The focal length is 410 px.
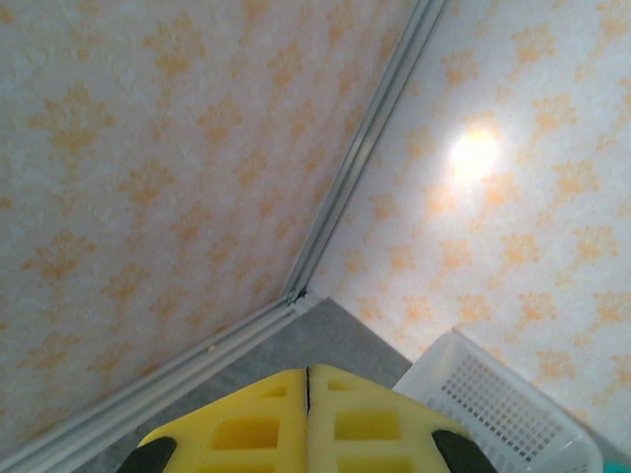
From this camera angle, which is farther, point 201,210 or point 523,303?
point 523,303

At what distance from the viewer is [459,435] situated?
63 millimetres

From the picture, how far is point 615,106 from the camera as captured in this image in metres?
0.506

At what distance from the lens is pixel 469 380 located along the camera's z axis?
2.191 ft

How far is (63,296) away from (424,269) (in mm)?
529

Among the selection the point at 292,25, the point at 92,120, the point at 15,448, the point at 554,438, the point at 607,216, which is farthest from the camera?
the point at 554,438

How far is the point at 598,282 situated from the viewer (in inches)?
22.11

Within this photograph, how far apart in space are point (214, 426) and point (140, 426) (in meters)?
0.480

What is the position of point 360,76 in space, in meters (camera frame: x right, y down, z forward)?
(0.062, -0.221, 0.562)

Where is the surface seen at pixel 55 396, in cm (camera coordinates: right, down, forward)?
(-29.0, 17.8, 44.4)

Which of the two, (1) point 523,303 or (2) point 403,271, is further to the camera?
(2) point 403,271

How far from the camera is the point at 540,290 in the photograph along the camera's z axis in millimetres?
603

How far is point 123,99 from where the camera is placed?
300 mm

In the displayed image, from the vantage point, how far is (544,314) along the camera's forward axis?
608 millimetres

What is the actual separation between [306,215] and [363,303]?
209mm

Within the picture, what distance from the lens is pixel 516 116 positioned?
1.857ft

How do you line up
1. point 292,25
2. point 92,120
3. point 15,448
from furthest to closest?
point 15,448, point 292,25, point 92,120

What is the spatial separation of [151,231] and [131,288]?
75 mm

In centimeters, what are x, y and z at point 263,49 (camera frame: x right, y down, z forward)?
(-5.0, -17.8, 38.4)

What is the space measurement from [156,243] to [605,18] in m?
0.590

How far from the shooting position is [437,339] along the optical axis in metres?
0.647

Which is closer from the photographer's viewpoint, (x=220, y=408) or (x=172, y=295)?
(x=220, y=408)

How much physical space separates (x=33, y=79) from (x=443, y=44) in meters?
0.533
